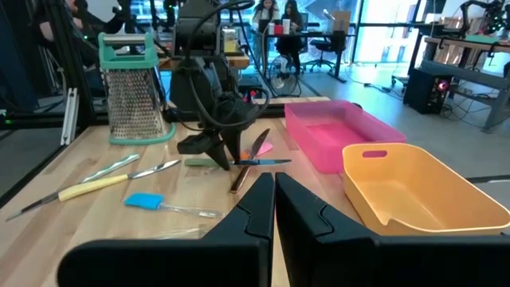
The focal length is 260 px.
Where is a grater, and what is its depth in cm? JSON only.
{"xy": [139, 127], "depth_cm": 61.6}
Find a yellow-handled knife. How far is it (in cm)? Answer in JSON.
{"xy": [76, 190], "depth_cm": 44.0}
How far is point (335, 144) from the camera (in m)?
0.624
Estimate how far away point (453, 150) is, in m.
2.383
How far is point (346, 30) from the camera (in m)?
3.741
